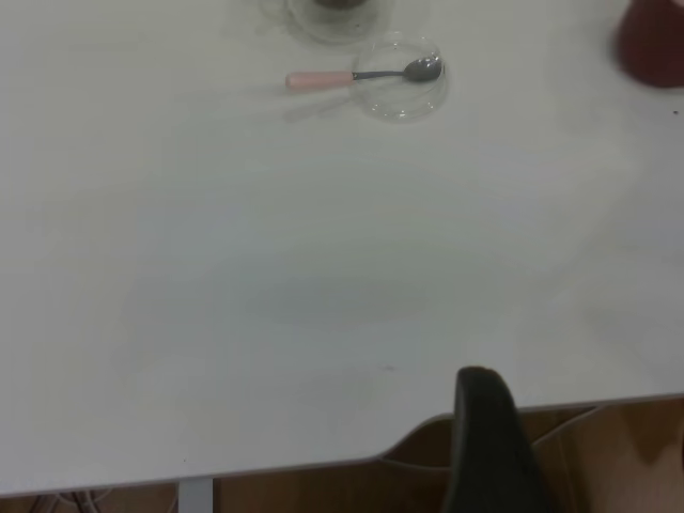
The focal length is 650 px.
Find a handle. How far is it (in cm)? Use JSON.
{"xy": [297, 80], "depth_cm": 57.7}
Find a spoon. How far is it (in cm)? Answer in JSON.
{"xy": [425, 68], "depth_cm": 58.4}
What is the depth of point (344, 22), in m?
0.608
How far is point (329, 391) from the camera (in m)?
0.470
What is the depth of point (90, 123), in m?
0.561
